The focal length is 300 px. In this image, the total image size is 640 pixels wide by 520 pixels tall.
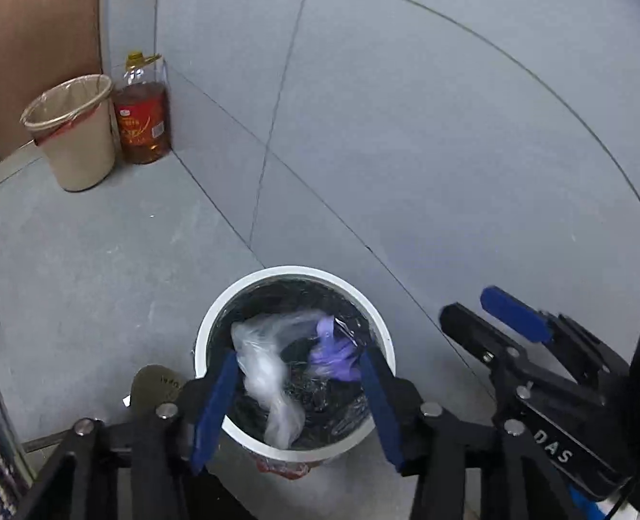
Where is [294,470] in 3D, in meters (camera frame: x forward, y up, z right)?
(0.268, -0.235, -0.024)

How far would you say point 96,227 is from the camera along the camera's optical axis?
612 millimetres

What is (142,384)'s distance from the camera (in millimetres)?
449

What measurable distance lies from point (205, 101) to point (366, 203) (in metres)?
0.447

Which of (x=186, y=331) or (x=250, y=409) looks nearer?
(x=250, y=409)

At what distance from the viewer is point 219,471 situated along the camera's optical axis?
42.4 cm

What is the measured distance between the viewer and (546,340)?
138 millimetres

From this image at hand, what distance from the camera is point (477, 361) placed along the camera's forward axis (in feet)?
1.115

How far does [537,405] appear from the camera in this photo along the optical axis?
77mm

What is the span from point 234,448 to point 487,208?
0.562 m

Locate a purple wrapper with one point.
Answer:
[333,354]

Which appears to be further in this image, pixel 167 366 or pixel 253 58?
pixel 167 366

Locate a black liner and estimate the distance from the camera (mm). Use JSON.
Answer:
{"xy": [289, 296], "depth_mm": 427}

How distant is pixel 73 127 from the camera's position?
469 millimetres

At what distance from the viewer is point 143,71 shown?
564mm

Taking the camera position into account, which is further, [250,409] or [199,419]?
[250,409]

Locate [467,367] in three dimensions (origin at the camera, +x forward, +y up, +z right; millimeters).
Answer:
(357, -146, 210)

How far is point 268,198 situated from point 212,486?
505 millimetres

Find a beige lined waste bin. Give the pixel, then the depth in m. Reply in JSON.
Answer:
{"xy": [73, 131], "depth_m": 0.478}

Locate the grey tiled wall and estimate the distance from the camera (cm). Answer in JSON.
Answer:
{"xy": [447, 122], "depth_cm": 23.8}

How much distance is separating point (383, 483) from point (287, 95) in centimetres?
74.2

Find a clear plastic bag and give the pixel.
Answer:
[265,366]
